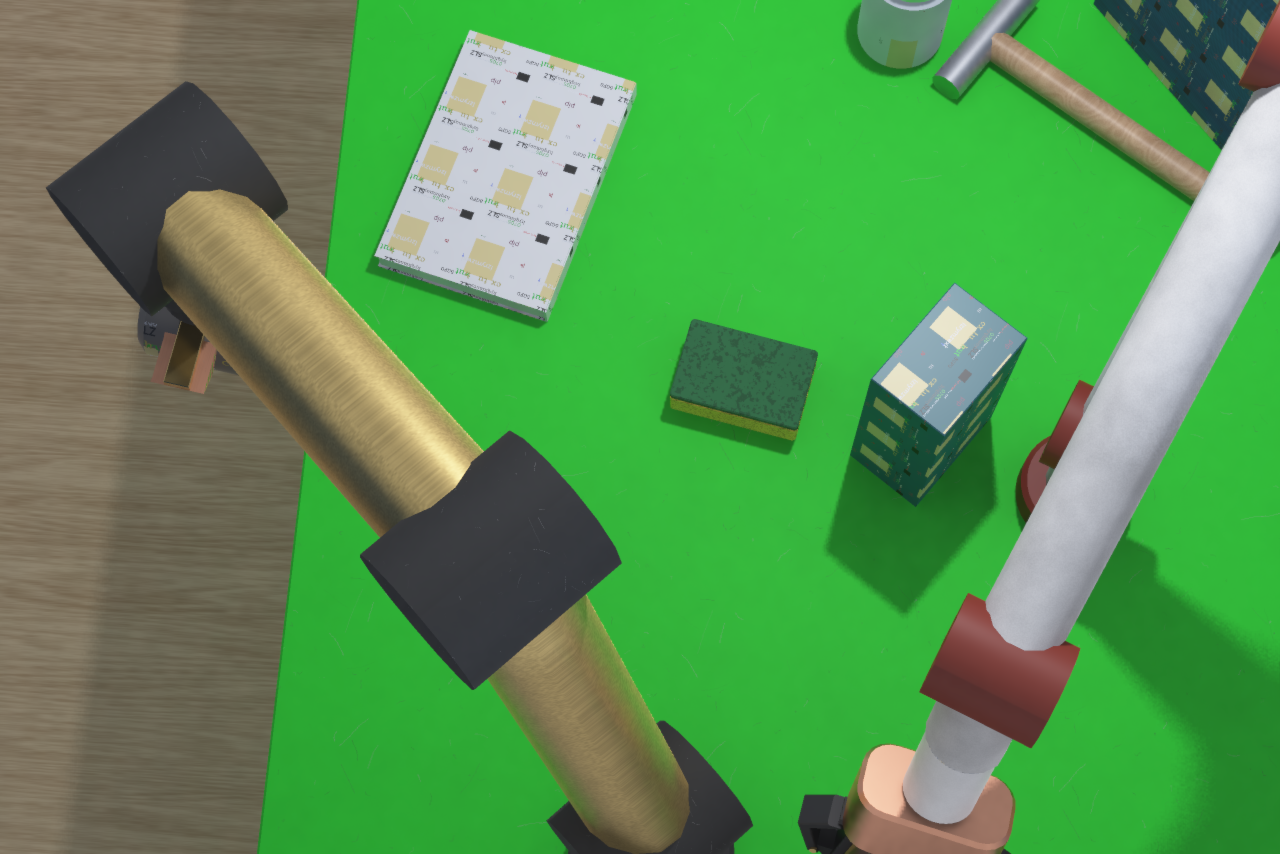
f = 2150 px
Prompt: How far is it from the sponge at (743, 379) over to the box at (935, 393)?
Response: 0.7 ft

Prompt: How far is it from the hammer at (1061, 94) over to the book at (507, 175)?
Response: 1.5 ft

Prompt: How far is it from pixel (1188, 42) over to pixel (683, 532)?
Response: 1.8 ft

Prompt: How far is it from pixel (216, 803) over to pixel (655, 36)?
Response: 3.3 ft

Prompt: How far is it from pixel (971, 648) over to pixel (319, 257)?
Response: 4.7 ft

Prompt: What is the depth value of the box at (935, 393)?
Response: 4.8 ft

Prompt: Say the depth of pixel (1188, 42).
Response: 5.4 ft

